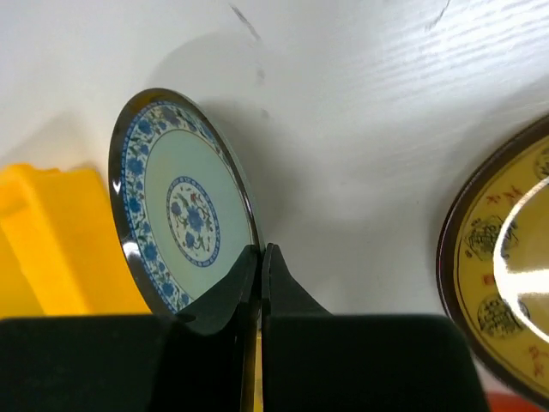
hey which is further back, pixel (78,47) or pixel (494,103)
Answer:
pixel (78,47)
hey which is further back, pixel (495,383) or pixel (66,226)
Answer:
pixel (66,226)
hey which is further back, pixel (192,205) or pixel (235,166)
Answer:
pixel (192,205)
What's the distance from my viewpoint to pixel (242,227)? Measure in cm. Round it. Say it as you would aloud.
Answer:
seventeen centimetres
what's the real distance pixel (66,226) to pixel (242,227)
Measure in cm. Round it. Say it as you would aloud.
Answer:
fifteen centimetres
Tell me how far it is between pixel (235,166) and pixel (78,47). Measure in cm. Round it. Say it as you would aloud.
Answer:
twenty centimetres
